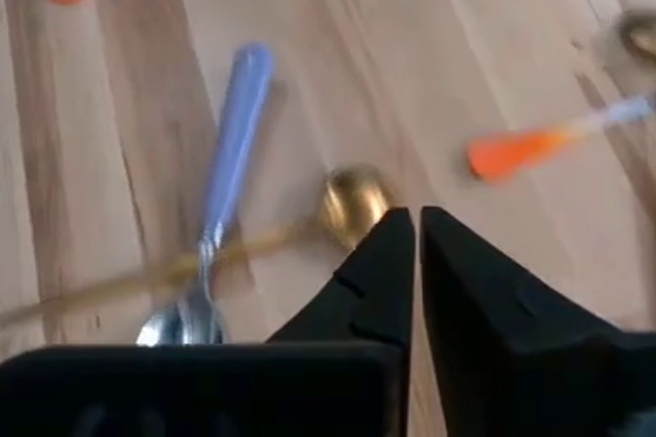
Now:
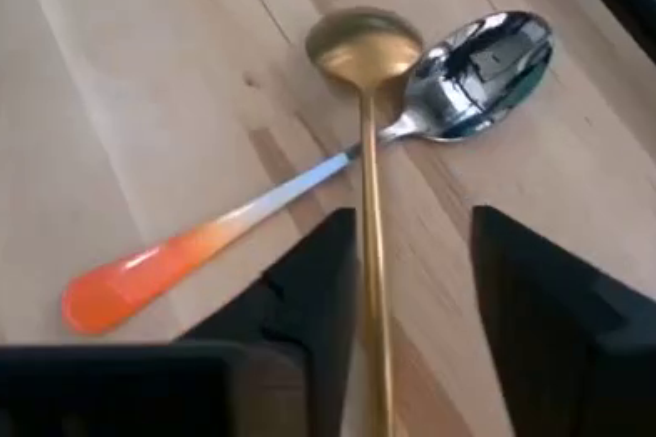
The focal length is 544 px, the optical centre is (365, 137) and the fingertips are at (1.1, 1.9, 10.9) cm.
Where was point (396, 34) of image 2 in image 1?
out of view
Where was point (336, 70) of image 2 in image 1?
[643, 46]
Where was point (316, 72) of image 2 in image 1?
[621, 45]
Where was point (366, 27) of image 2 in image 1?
out of view
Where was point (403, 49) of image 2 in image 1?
out of view
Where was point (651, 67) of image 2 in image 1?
out of view
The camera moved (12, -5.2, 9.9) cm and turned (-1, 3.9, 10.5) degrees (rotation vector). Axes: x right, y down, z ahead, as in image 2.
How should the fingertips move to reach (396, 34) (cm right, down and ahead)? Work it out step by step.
In image 1: out of view, so can't triangulate
Depth ≈ 18.9 cm
Right of the camera = (x − centre x) × depth ÷ focal length = (396 − 365) × 18.9 ÷ 544 = 1.1 cm
Down from the camera = (y − centre y) × depth ÷ focal length = (34 − 137) × 18.9 ÷ 544 = -3.6 cm
Offset = (right, down, depth) − fingertips = (1.1, -3.6, 18.9) − (1.1, 1.9, 10.9) = (0.0, -5.5, 8.0) cm
If I closed now, would that point be between the fingertips? no
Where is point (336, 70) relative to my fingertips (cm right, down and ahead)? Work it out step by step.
In image 1: (643, 46)
Lens distortion: small
Corrected for the turn = (643, 46) rotated by (1, -3.9, -10.5) degrees = (578, -5)
Parallax in x = 578 − 336 = 242 px
Pixels from centre = 578 − 365 = 213 px
Depth = (focal length × move right − pixels from centre × move ahead) ÷ parallax = (544 × 12 − 213 × 9.9) ÷ 242 = (6528 − 2108.7) ÷ 242 = 4419.3 ÷ 242 = 18.3 cm
Right of the camera = (x − centre x) × depth ÷ focal length = (336 − 365) × 18.3 ÷ 544 = -1.0 cm
Down from the camera = (y − centre y) × depth ÷ focal length = (70 − 137) × 18.3 ÷ 544 = -2.3 cm
Offset = (right, down, depth) − fingertips = (-1.0, -2.3, 18.3) − (1.1, 1.9, 10.9) = (-2.1, -4.2, 7.4) cm
If I closed now, would that point be between the fingertips? no
